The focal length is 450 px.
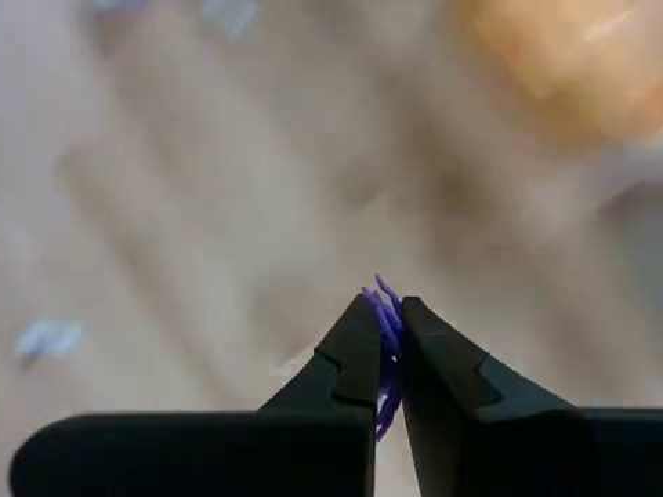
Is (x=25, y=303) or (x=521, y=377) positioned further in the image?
(x=25, y=303)

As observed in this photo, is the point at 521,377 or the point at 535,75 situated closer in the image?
the point at 521,377

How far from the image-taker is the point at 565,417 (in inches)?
1.51

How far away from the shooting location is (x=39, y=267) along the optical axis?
0.778 feet

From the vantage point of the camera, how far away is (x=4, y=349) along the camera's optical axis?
0.236 metres

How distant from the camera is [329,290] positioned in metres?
0.236

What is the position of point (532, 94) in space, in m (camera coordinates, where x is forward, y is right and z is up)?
(0.237, 0.109, 0.084)

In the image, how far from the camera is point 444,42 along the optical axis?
240 millimetres

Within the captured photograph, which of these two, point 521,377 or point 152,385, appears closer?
point 521,377

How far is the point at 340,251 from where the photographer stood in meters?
0.237

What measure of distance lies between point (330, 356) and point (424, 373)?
0.056ft

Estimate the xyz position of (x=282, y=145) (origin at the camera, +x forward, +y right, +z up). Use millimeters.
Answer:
(239, -25, 54)

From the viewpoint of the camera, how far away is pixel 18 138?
24.0cm

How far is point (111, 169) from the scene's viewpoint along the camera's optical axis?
0.783 feet

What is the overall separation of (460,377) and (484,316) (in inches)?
7.09

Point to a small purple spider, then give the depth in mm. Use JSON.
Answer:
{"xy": [386, 316], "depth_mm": 93}

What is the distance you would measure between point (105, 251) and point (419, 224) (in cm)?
16.4

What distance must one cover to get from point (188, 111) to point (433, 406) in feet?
0.701
